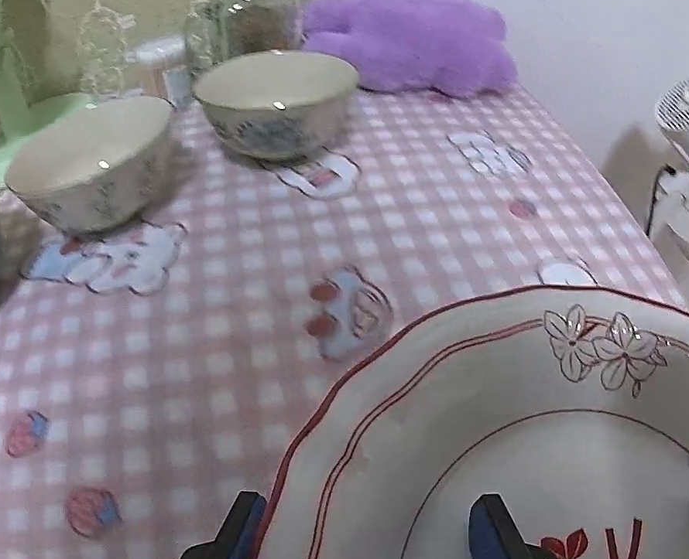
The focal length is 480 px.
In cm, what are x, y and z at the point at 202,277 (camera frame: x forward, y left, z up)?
(28.5, 8.7, 0.3)

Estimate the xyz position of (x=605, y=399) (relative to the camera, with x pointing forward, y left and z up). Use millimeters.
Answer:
(127, -80, -34)

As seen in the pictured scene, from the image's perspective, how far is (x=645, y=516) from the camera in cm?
10.7

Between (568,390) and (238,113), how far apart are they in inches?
10.35

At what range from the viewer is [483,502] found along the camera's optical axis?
0.10 metres

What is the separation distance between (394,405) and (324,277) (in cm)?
17.5

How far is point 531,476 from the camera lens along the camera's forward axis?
0.390 feet

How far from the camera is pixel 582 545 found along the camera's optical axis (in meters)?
0.10

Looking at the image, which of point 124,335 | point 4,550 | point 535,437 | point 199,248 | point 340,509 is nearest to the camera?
point 340,509

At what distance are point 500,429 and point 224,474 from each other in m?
0.13

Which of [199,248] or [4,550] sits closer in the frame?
[4,550]

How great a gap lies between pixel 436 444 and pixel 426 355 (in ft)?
0.08

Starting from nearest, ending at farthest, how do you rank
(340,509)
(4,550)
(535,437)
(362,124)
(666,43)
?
(340,509)
(535,437)
(4,550)
(362,124)
(666,43)

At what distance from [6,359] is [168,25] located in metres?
0.41

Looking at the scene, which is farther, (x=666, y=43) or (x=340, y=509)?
(x=666, y=43)

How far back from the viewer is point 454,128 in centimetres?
42.4

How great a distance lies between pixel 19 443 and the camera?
0.20 meters

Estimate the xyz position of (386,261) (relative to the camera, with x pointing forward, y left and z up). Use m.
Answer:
(0.296, -0.026, 0.011)

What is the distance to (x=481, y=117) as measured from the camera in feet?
1.46

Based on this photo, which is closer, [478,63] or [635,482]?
[635,482]

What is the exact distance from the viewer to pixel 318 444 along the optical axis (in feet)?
0.34

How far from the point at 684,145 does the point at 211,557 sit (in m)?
0.62

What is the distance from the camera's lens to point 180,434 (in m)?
0.21
